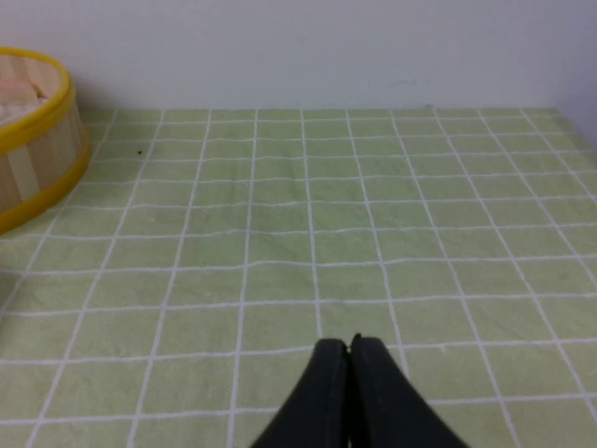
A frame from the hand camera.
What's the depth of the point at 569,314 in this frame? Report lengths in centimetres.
34.2

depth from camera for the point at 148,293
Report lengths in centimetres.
36.3

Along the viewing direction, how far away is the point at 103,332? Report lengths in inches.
13.2

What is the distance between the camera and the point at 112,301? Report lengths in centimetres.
35.7

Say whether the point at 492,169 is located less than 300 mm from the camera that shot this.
No.

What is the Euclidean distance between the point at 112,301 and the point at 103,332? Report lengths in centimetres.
2.7

